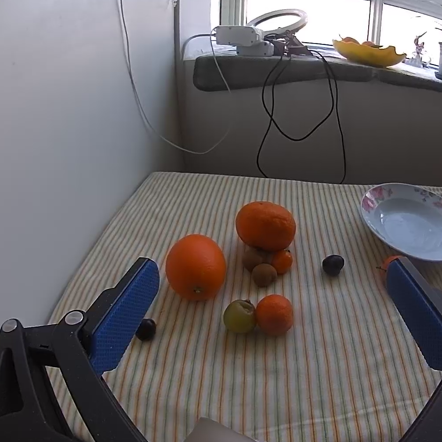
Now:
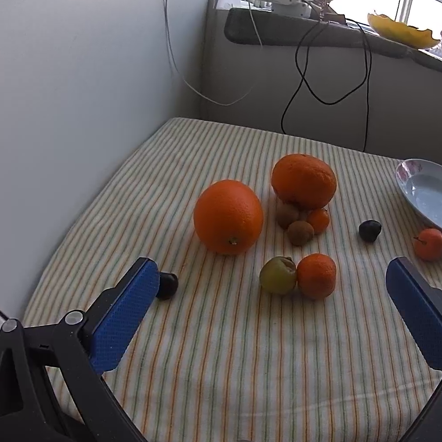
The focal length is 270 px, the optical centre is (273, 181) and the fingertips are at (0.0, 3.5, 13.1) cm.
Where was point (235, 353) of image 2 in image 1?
[204, 383]
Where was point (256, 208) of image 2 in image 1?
[218, 259]
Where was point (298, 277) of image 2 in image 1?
[256, 318]
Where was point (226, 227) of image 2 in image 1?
[190, 278]
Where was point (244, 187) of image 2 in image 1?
[206, 240]
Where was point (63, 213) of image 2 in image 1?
[60, 271]
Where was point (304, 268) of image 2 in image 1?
[261, 309]
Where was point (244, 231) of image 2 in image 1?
[205, 281]
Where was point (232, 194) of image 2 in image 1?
[194, 249]
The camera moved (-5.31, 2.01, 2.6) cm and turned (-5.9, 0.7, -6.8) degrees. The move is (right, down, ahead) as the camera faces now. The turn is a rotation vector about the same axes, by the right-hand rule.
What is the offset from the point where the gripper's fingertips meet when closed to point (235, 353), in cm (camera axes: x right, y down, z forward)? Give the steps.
In image 1: (204, 383)
Lens distortion: too large to triangulate
Depth by eye ≈ 17.2 cm
Right of the camera ≈ -2.8 cm
Down from the camera ≈ 12.9 cm
Offset = (right, down, depth) − fingertips = (-2.8, 12.9, 17.2) − (0.0, 3.5, 13.1) = (-2.8, 9.4, 4.1) cm
Between the fingers? no
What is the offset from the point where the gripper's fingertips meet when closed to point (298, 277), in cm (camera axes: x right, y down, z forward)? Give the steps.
In image 1: (256, 318)
Lens distortion: too large to triangulate
Depth by eye ≈ 21.3 cm
Right of the camera ≈ 2.2 cm
Down from the camera ≈ 8.0 cm
Offset = (right, down, depth) − fingertips = (2.2, 8.0, 21.3) − (0.0, 3.5, 13.1) = (2.2, 4.5, 8.2) cm
Between the fingers? no
